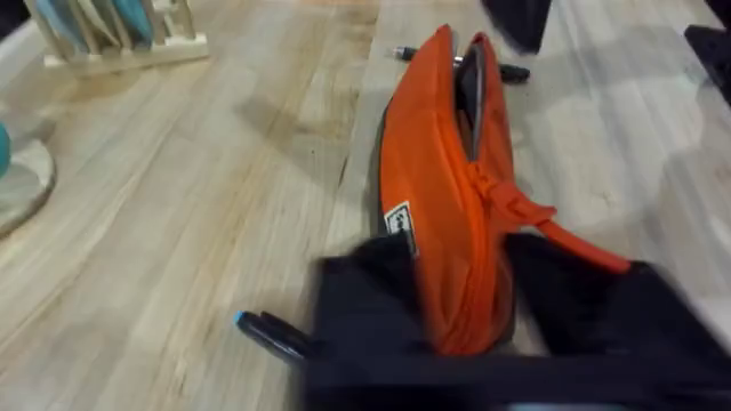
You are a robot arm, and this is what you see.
The distance from the camera to point <565, 125> is 0.384 m.
The actual distance between point <142, 27> and point <337, 80> is close to 0.165 m.
In the depth comparison of point <456, 206> and point <43, 236>, the closer one is point <456, 206>.
The camera sees point <142, 27> at a depth of 0.337 m.
Along the camera's viewing axis, point <337, 80> is 0.384 m out.
The 3D distance between point <456, 206> and point <117, 320> comes to 0.194 m.
